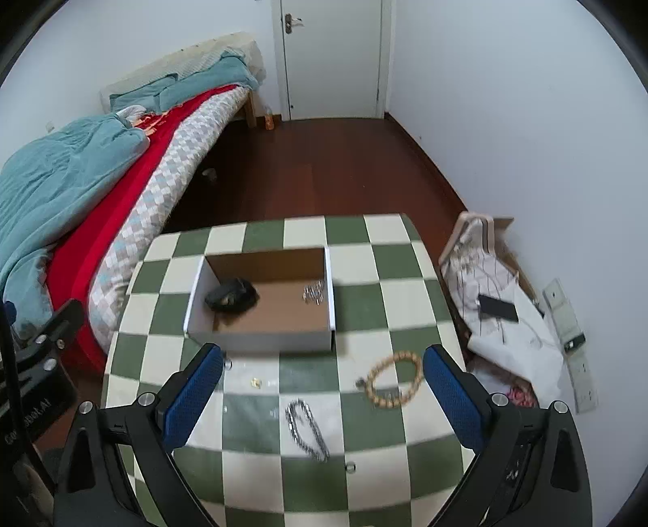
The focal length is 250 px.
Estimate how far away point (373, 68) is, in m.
1.560
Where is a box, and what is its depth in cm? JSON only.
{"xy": [282, 322], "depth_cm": 34.8}
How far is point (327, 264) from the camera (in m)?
0.316
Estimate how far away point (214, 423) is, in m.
0.261
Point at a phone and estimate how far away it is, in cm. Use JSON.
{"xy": [491, 306], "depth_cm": 60.8}
